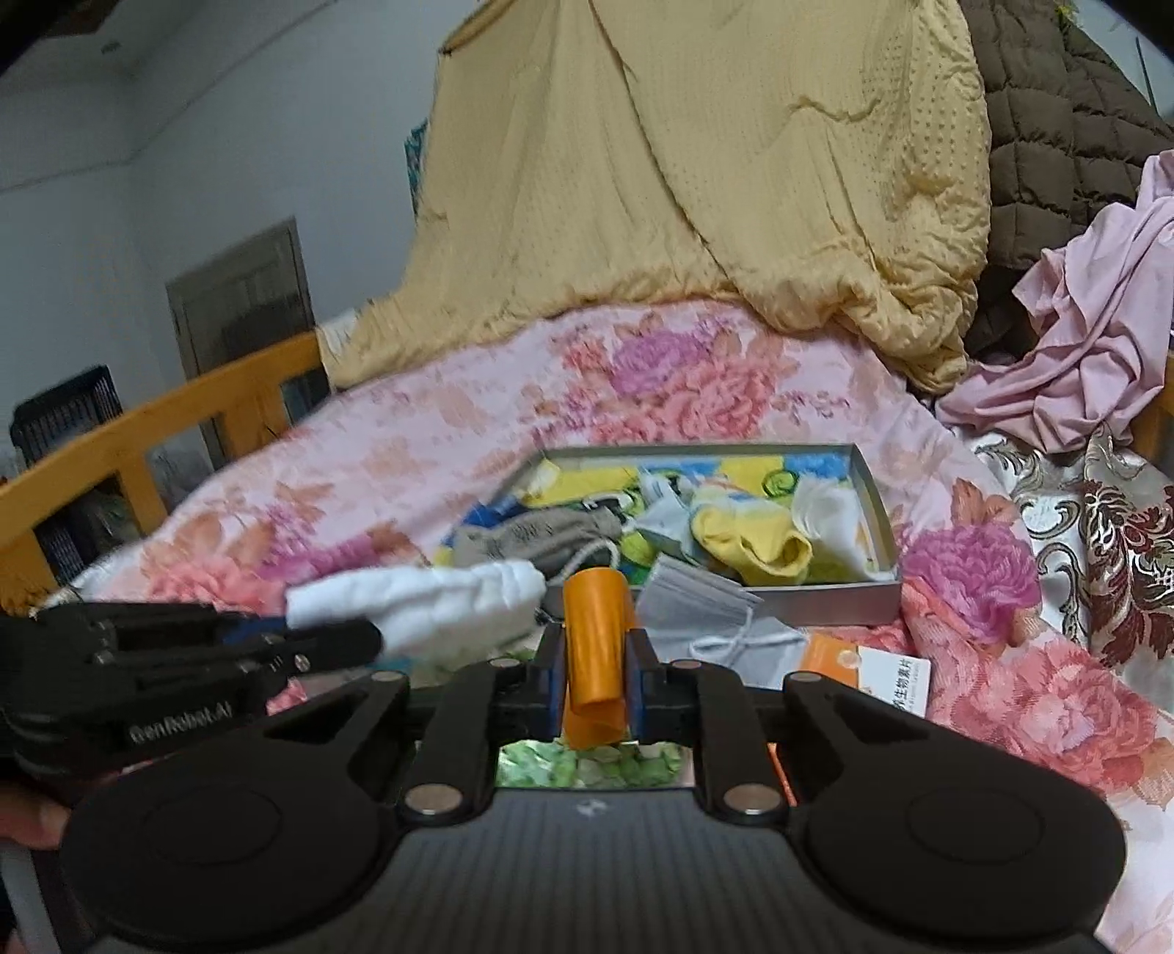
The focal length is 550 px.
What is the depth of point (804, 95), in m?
0.731
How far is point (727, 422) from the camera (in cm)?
63.3
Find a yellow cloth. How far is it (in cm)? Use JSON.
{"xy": [792, 157], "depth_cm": 76.4}
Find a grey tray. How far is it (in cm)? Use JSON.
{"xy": [821, 604], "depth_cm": 32.5}
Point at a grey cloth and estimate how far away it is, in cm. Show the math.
Position in the image: (548, 534)
Endpoints: (453, 542), (590, 542)
Size in pixels = 590 − 453 = 137 px
Actual size ≈ 11.2 cm
Distance = focal length × actual size / size in pixels = 550 × 11.2 / 137 = 45.0 cm
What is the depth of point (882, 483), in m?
0.478
